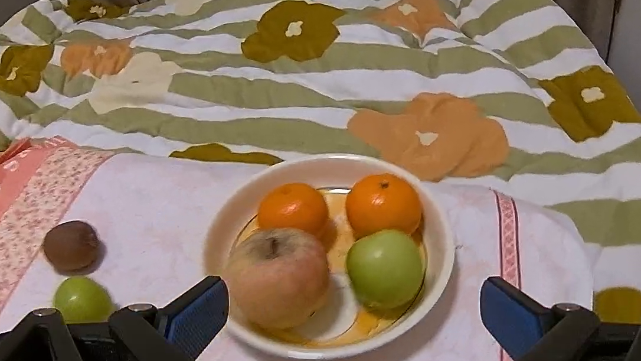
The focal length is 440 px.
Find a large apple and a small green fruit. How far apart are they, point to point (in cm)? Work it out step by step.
Large apple: at (278, 279), depth ≈ 27.1 cm
Small green fruit: at (81, 298), depth ≈ 28.5 cm
Gap across the image ≈ 16.5 cm
Depth gap = 28.5 − 27.1 = 1.4 cm
Straight-line distance = √(gap across the image² + depth gap²) = √(16.5² + 1.4²) = 16.6 cm
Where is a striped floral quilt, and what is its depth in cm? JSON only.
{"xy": [316, 81], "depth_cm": 89.4}
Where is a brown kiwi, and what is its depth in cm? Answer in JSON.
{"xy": [72, 252], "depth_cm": 34.4}
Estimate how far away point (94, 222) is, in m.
0.405
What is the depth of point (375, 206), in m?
0.338
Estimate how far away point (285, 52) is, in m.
0.971
